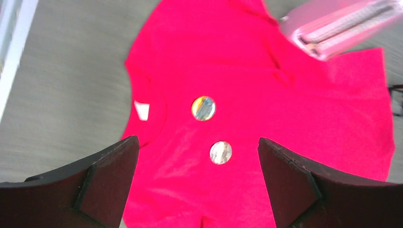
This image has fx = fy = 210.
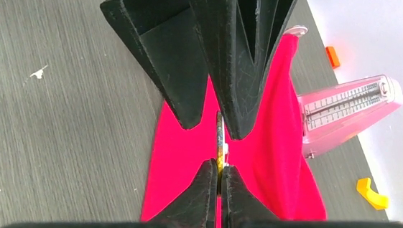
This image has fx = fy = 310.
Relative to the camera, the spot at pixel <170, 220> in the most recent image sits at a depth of 3.1 inches.
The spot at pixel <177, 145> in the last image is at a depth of 16.2 inches.
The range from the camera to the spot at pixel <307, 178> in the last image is 17.9 inches.
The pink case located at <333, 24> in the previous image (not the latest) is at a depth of 12.2 inches.
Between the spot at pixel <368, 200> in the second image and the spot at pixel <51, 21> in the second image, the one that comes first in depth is the spot at pixel <51, 21> in the second image.
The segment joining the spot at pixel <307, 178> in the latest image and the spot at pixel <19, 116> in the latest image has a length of 14.9 inches.
